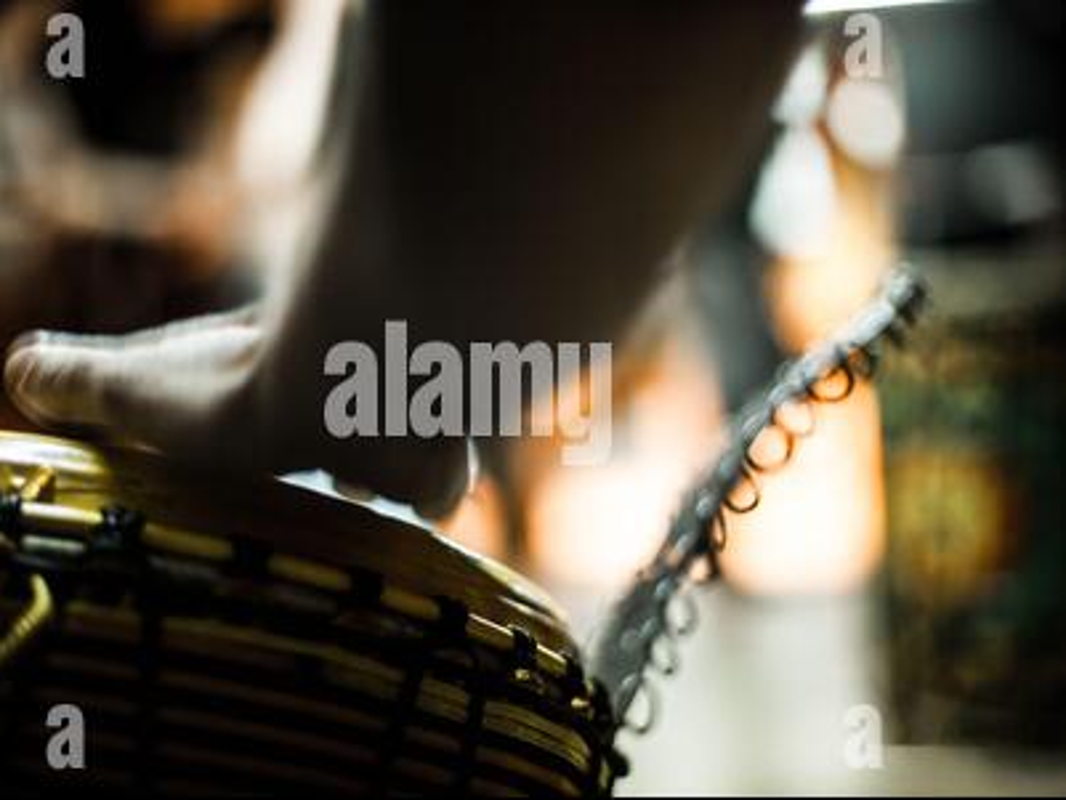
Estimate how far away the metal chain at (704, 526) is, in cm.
108.3
